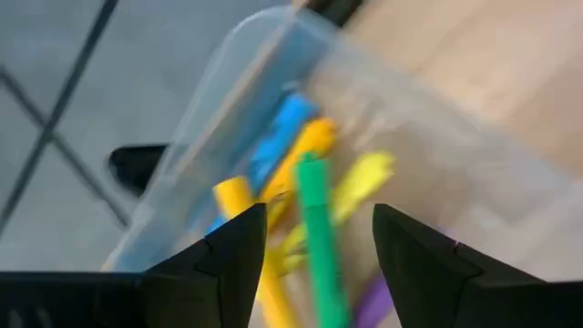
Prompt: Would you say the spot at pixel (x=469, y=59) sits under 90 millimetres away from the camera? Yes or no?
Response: No

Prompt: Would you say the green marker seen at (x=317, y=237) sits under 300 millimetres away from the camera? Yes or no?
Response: Yes

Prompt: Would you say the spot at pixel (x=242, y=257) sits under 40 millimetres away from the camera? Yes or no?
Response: No

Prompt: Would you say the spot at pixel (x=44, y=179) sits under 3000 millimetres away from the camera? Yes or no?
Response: Yes

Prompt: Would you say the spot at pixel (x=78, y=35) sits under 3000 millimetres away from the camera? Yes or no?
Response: Yes

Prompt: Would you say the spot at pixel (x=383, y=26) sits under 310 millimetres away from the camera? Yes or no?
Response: Yes

